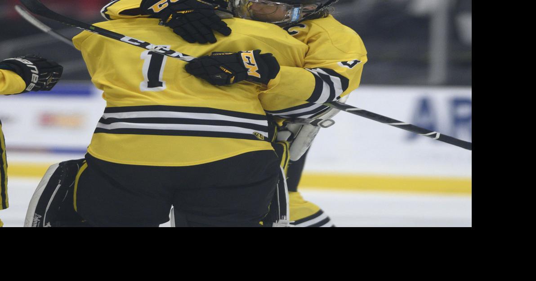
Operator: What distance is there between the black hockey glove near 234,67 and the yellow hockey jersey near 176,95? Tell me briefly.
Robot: About 0.23 m.
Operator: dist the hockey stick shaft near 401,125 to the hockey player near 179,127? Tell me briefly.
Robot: Looks like 1.00 m.
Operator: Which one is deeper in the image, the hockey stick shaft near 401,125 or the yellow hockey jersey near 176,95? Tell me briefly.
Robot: I'd go with the hockey stick shaft.
